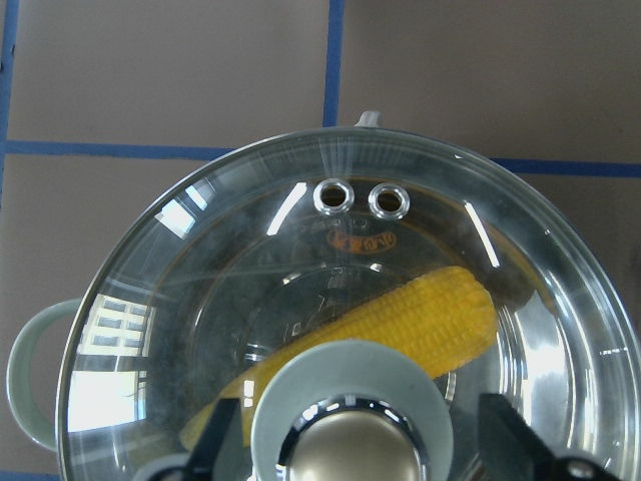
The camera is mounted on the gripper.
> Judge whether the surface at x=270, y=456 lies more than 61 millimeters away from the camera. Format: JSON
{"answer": true}
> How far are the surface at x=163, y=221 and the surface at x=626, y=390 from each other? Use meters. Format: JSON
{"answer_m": 0.206}
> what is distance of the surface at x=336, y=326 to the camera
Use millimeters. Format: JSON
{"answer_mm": 245}
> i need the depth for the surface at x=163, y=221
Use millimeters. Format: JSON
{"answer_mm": 200}
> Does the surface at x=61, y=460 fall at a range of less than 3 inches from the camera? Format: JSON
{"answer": false}
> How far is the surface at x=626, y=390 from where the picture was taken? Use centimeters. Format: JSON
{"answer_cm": 18.9}
